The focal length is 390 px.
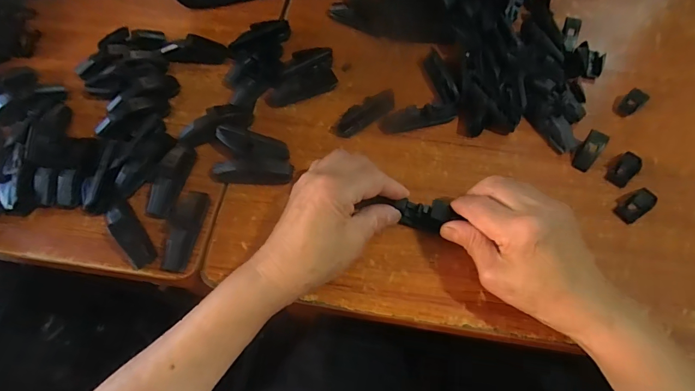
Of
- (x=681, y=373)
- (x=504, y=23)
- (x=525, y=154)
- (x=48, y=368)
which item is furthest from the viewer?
(x=48, y=368)

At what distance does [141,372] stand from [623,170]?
1.456 feet

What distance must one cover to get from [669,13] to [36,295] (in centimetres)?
99.8

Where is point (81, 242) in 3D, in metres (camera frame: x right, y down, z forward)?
(-0.236, 0.042, 0.349)

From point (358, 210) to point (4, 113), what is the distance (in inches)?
15.13

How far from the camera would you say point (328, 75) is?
1.378 feet

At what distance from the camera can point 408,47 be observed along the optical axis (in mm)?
460

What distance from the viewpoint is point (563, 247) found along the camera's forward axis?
0.267 meters

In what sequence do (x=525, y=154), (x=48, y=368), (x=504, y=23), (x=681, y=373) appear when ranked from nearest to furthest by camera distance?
(x=681, y=373) < (x=525, y=154) < (x=504, y=23) < (x=48, y=368)

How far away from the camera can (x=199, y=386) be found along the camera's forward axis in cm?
27.5

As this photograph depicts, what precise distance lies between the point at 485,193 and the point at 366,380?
0.792 feet

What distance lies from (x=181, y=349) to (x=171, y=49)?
13.32 inches

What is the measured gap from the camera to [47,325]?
0.650 meters

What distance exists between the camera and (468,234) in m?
0.314

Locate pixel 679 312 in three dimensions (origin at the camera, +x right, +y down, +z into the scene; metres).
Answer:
(0.274, 0.096, 0.324)

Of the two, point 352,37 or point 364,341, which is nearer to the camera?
point 364,341

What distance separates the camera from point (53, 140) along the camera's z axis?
378mm

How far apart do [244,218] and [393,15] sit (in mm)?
296

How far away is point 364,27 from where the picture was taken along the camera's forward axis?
47.3 cm

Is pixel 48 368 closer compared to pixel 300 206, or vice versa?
pixel 300 206

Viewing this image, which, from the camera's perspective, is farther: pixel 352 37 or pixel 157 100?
pixel 352 37

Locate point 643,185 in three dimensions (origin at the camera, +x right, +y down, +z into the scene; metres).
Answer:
(0.281, -0.009, 0.373)

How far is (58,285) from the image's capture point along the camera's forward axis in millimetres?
660
